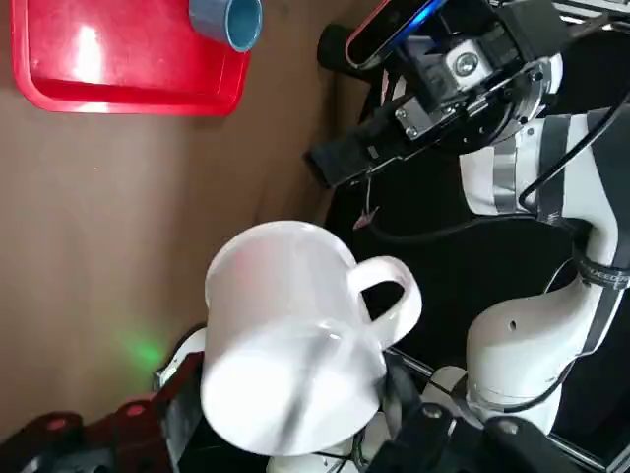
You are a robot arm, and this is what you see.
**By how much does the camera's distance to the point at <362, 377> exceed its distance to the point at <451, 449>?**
roughly 0.038 m

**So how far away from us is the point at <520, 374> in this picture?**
roughly 0.397 m

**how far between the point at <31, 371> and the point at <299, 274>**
roughly 0.557 m

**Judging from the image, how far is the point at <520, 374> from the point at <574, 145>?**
roughly 0.242 m

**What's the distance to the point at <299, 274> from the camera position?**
roughly 0.138 m

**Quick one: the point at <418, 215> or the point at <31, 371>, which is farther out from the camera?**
the point at <418, 215>

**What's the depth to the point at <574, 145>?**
roughly 0.279 m

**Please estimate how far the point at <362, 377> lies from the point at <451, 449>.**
roughly 0.042 m

